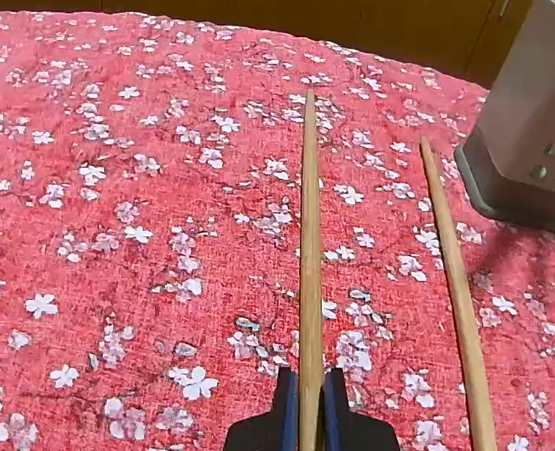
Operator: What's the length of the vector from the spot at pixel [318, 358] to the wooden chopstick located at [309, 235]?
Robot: 2.1 in
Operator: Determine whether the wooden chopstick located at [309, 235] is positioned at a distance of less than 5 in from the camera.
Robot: No
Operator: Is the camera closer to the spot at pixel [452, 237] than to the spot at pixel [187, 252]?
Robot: No
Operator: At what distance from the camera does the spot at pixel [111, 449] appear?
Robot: 4.1 in
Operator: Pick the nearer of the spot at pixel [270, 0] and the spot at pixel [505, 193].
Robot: The spot at pixel [505, 193]
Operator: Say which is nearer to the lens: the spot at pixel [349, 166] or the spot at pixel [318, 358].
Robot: The spot at pixel [318, 358]
